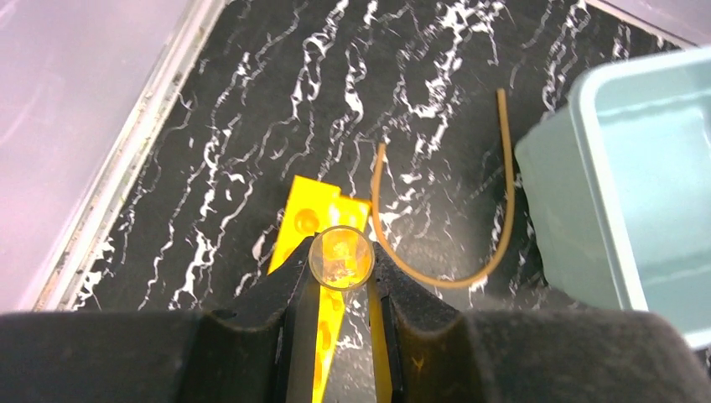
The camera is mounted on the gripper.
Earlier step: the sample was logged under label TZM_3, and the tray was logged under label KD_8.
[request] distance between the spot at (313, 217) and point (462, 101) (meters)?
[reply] 0.230
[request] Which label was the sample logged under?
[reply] The sample was logged under label TZM_3.
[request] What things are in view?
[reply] A curved brown tube, a yellow object with holes, a pale blue-green bin, a clear round object and a dark gripper.
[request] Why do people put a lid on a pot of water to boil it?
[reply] A lid traps heat and steam, so the water boils sooner.
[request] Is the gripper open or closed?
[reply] It looks closed, or nearly so.
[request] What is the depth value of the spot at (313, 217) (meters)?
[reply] 0.299
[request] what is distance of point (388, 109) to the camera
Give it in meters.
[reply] 0.403
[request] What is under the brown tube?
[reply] The brown tube is lying on a black surface with white marble veins.
